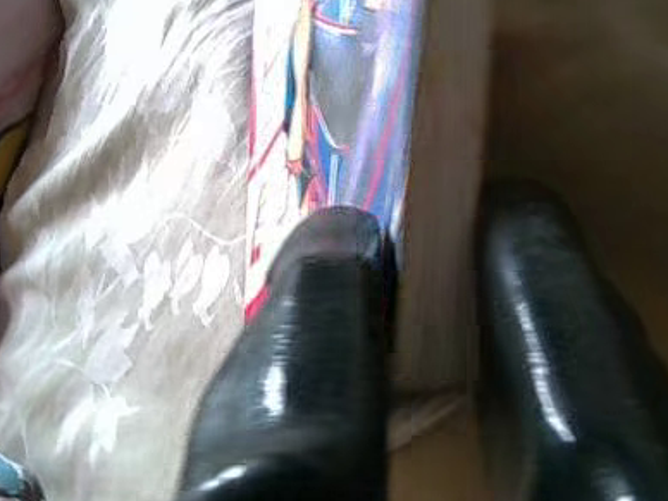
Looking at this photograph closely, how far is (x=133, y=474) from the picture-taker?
0.259m

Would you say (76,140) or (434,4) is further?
(76,140)

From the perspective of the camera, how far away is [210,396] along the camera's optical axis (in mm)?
67

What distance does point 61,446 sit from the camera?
1.038 feet

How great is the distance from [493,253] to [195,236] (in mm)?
196

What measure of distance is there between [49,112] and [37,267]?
0.321ft

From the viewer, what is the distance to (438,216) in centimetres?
7.9

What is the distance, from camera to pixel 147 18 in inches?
13.42

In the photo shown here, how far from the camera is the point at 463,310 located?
0.079 meters

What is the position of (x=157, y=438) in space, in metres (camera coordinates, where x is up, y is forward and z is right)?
(-0.066, 0.251, -0.062)

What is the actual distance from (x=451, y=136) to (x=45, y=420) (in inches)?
12.15

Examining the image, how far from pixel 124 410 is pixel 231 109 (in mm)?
124

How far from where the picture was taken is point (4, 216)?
0.432 metres

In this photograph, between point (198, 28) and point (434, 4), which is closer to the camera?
point (434, 4)

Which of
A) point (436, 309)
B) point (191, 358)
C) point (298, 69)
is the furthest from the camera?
point (191, 358)

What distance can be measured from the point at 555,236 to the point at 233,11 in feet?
0.730

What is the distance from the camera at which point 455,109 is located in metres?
0.081

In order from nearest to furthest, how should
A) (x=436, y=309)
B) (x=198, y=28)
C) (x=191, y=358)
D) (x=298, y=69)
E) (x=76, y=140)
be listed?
(x=436, y=309) < (x=298, y=69) < (x=191, y=358) < (x=198, y=28) < (x=76, y=140)

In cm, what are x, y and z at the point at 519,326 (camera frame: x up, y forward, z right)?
(-0.7, 6.5, 1.8)

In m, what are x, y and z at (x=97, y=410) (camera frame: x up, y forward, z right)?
(-0.066, 0.297, -0.097)

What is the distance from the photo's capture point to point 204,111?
0.890ft

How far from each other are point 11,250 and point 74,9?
14.7 centimetres

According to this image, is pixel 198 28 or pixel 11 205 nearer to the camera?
pixel 198 28
